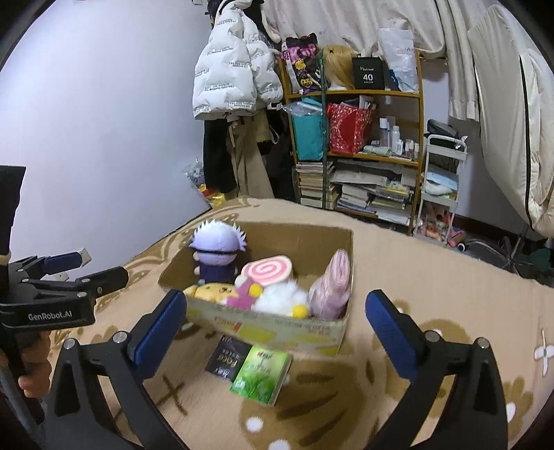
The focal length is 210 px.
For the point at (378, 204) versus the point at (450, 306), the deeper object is the point at (378, 204).
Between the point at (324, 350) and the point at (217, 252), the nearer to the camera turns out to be the point at (324, 350).
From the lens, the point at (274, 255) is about 35.7 cm away.
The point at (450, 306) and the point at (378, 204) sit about 87.9 cm from each other.
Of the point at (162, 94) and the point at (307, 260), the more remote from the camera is the point at (162, 94).
